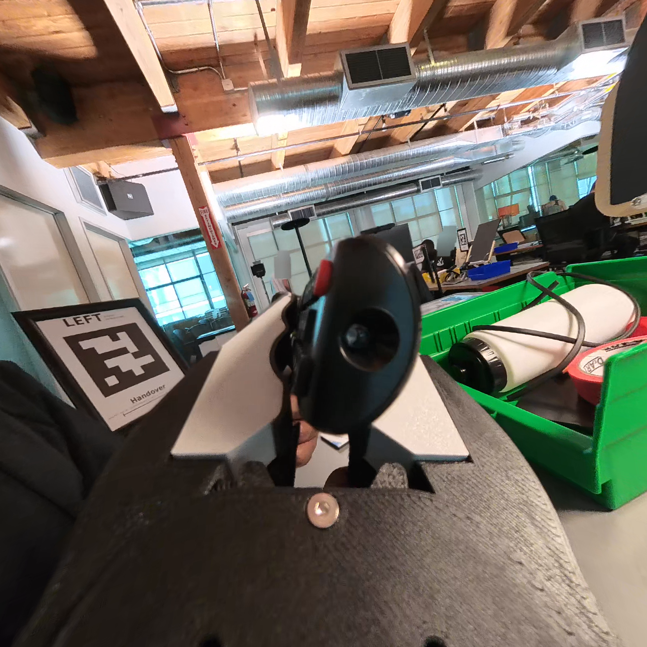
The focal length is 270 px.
**Point (113,52) is how far from the camera (m)?**
about 2.33 m

**How much distance separates the camera from point (526,78) (m)?**
about 3.04 m

**Estimate depth: point (630,513). [m]**
about 0.16 m

**Range to point (222,466) (m)?**
about 0.06 m

**Do you think point (78,135) or point (463,471) is closer to the camera?**
point (463,471)

**Determine the distance from point (222,466) to point (333,106). [m]**
about 3.24 m

**What distance is point (333,106) from the camera at (m)?**
about 2.55 m

